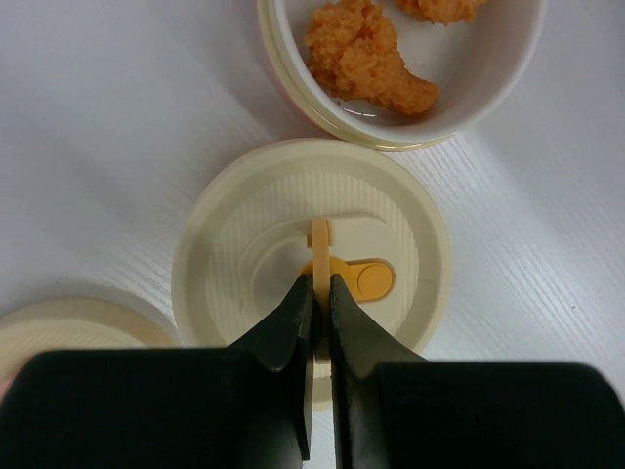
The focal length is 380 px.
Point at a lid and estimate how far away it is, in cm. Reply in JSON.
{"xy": [241, 254], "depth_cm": 15.6}
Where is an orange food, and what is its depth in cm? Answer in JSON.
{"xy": [356, 63], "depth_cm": 14.2}
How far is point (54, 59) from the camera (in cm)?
16.6
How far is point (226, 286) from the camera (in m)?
0.160
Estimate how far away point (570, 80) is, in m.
0.217
